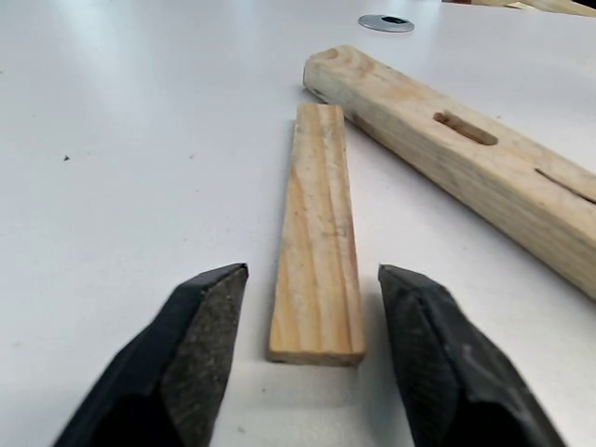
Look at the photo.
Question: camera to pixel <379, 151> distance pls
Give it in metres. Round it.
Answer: 0.15 metres

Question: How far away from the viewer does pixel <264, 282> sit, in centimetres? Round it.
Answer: 10 centimetres

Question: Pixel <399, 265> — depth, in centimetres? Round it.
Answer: 11 centimetres

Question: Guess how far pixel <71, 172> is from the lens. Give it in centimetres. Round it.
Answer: 13 centimetres

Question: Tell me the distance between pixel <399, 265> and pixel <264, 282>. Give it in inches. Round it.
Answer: 2 inches

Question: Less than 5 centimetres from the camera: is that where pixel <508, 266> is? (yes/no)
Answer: no

